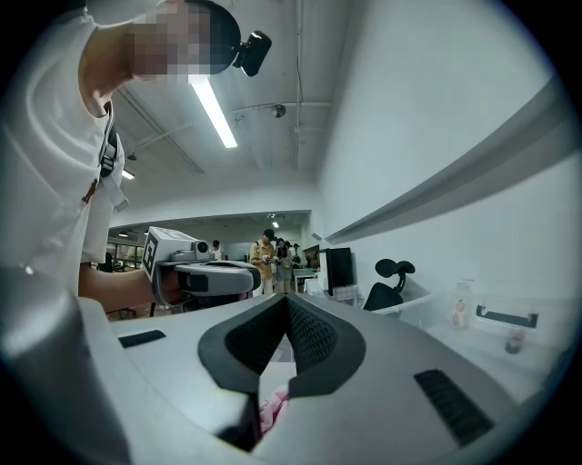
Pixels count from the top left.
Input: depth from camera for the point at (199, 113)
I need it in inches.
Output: It's roughly 60.3 in from the lens.
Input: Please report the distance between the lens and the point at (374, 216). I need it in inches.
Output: 44.0 in.
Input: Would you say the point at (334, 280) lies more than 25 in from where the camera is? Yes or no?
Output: Yes.
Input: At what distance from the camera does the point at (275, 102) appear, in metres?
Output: The point at (275, 102) sits about 1.477 m away.
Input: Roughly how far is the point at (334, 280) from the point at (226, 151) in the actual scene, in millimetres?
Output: That's roughly 3103 mm.
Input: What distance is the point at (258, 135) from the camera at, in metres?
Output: Depth: 2.159 m.
